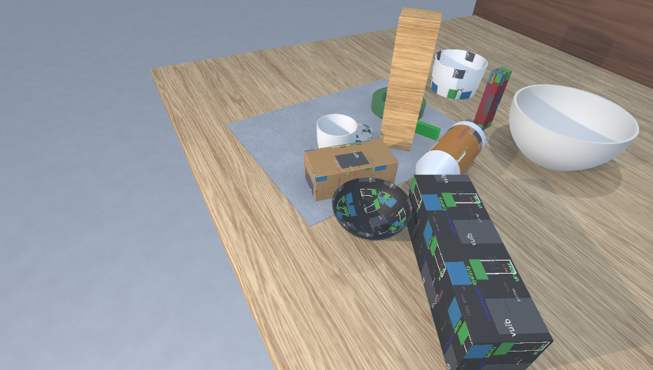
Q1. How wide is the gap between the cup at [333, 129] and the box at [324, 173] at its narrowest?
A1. around 1 cm

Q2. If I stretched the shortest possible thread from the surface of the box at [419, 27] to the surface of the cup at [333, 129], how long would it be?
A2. around 5 cm

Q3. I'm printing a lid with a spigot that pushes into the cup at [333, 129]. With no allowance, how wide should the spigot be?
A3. around 7 cm

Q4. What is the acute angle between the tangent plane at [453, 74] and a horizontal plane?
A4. around 86°

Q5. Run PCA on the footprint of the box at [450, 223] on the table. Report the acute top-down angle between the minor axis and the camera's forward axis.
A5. around 87°

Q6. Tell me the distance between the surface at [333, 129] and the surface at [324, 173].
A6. around 16 cm

